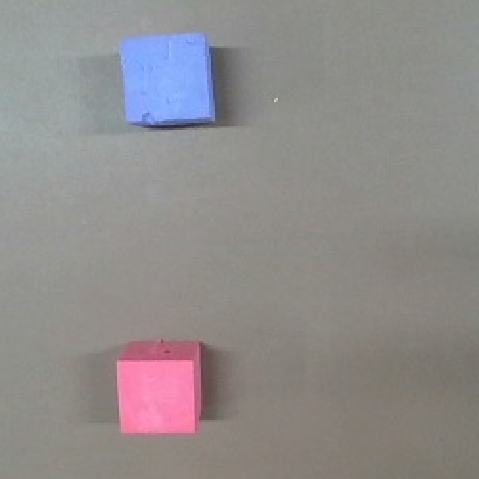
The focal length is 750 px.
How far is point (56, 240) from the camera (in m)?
0.612
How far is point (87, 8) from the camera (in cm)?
57.7
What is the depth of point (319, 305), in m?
0.621
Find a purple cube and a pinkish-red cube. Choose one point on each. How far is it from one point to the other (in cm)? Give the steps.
Purple cube: pixel (165, 79), depth ≈ 52.9 cm
Pinkish-red cube: pixel (158, 387), depth ≈ 57.5 cm
Difference across the image ≈ 22.5 cm
Depth difference = 57.5 - 52.9 = 4.6 cm
Straight-line distance = √(difference across the image² + depth difference²) = √(22.5² + 4.6²) = 23.0 cm
